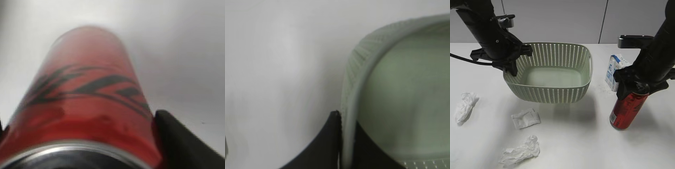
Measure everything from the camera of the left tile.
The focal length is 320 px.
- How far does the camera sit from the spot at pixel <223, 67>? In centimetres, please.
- 20.9 centimetres
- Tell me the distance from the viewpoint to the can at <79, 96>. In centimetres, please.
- 9.4 centimetres
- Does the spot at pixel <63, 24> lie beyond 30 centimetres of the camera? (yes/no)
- no
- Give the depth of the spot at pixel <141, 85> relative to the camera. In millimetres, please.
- 217 millimetres
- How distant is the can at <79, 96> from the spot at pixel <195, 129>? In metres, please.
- 0.149 metres
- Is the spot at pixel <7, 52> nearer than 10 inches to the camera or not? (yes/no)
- yes
